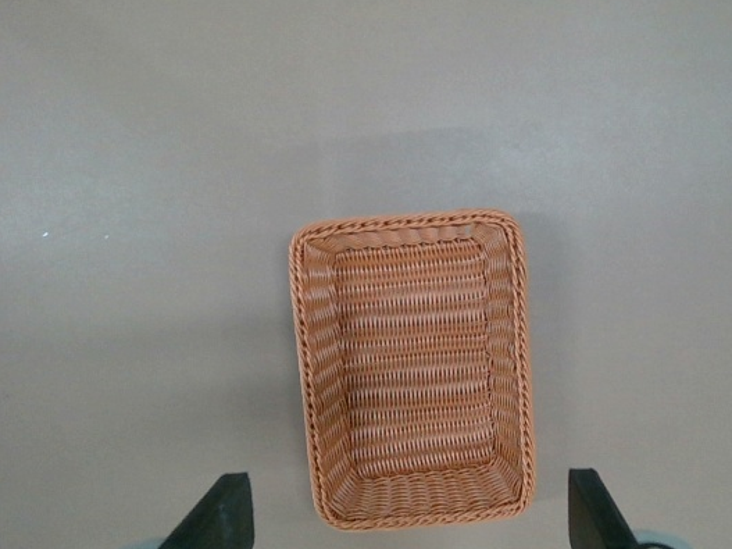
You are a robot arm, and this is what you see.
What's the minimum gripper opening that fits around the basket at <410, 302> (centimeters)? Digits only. 24.0
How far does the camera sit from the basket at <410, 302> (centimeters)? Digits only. 61.4
